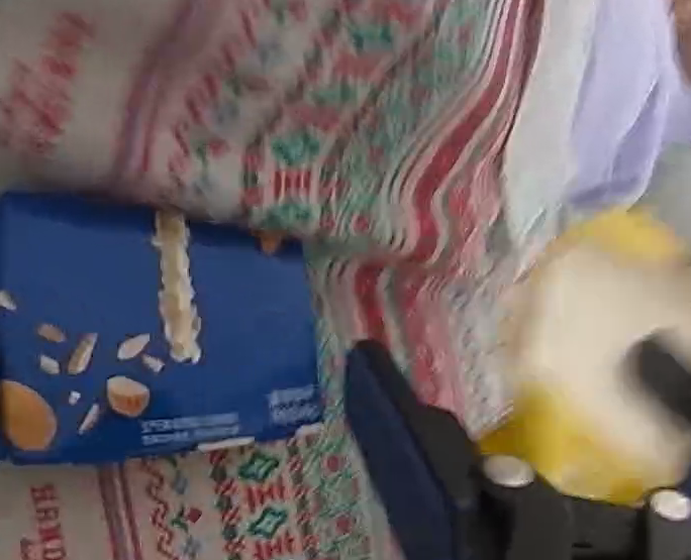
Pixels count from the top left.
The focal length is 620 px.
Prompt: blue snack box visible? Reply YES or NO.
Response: YES.

